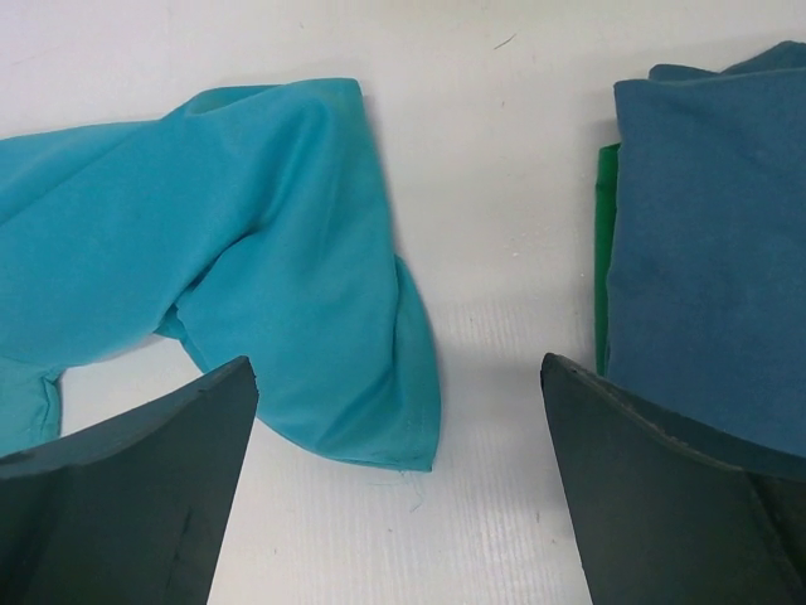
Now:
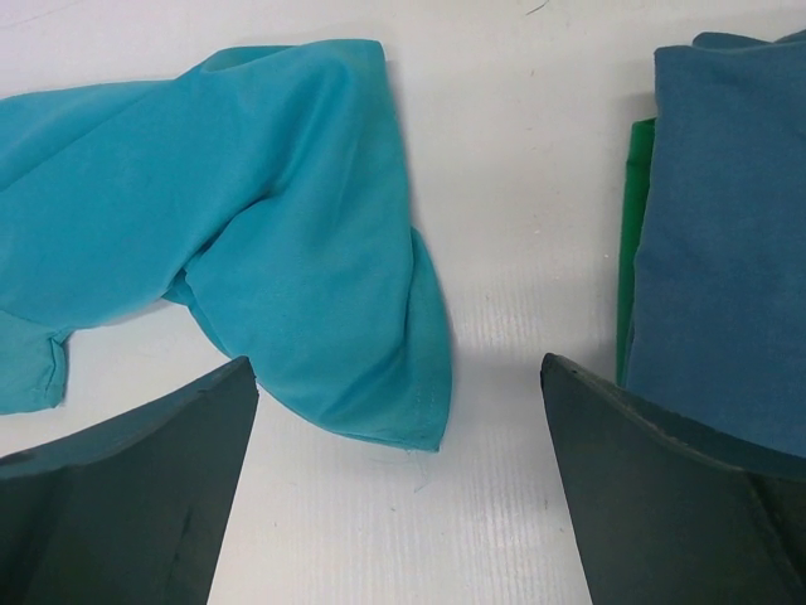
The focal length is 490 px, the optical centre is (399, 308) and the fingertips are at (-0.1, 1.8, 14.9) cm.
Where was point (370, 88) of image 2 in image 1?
[349, 125]
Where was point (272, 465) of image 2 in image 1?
[270, 493]
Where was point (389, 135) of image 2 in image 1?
[369, 168]
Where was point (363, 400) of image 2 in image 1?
[356, 425]
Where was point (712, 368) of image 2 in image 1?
[683, 380]
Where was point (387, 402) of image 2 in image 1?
[380, 426]
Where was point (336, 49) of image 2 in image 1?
[315, 89]
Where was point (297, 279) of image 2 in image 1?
[286, 310]
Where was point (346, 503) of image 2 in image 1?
[344, 527]
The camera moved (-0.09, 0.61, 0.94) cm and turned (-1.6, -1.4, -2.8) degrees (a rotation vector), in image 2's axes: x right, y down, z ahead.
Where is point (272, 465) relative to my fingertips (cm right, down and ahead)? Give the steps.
Match in image 1: (270, 493)
Lens distortion: small
Corrected for the turn = (270, 493) rotated by (1.6, 1.4, 2.8) degrees = (276, 470)
Parallax in y = 470 - 465 = 5 px, too small to triangulate
Estimated depth ≈ 28.8 cm
Right of the camera = (x - centre x) × depth / focal length = (272 - 399) × 28.8 / 490 = -7.5 cm
Down from the camera = (y - centre y) × depth / focal length = (465 - 308) × 28.8 / 490 = 9.2 cm
From the fingertips = (right, down, depth) - fingertips = (-7.5, 9.2, 28.8) - (-0.1, 1.8, 14.9) = (-7.4, 7.4, 13.9) cm
Between the fingers? no
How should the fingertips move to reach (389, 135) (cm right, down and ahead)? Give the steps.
Match in image 1: (369, 168)
Lens distortion: small
Corrected for the turn = (369, 168) rotated by (1.6, 1.4, 2.8) degrees = (388, 152)
Parallax in y = 152 - 135 = 17 px
Pixels from centre = 152 - 308 = -156 px
Depth = (focal length × move down - pixels from centre × move ahead) / parallax = (490 × 0.61 - (-156) × 0.94) / 17 = (298.9 - (-146.64)) / 17 = 445.54 / 17 = 26.2 cm
Right of the camera = (x - centre x) × depth / focal length = (389 - 399) × 26.2 / 490 = -0.5 cm
Down from the camera = (y - centre y) × depth / focal length = (135 - 308) × 26.2 / 490 = -9.3 cm
From the fingertips = (right, down, depth) - fingertips = (-0.5, -9.3, 26.2) - (-0.1, 1.8, 14.9) = (-0.4, -11.1, 11.3) cm
Between the fingers? no
